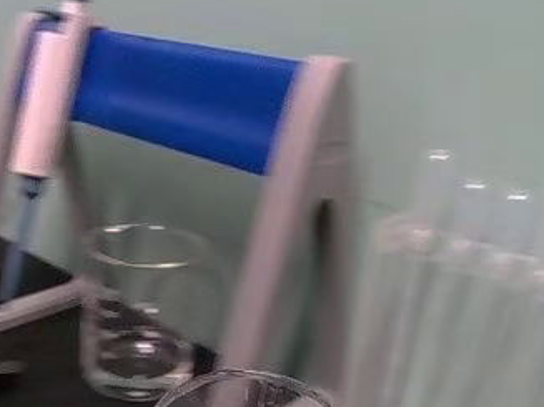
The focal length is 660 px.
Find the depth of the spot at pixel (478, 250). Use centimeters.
37.1 centimeters
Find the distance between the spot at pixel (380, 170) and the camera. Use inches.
18.2 inches
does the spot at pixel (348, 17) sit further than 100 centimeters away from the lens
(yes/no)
no
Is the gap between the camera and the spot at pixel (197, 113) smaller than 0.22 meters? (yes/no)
no
